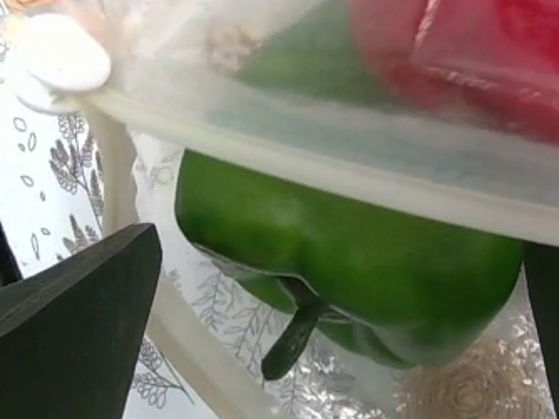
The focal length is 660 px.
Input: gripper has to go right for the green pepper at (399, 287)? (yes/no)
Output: Yes.
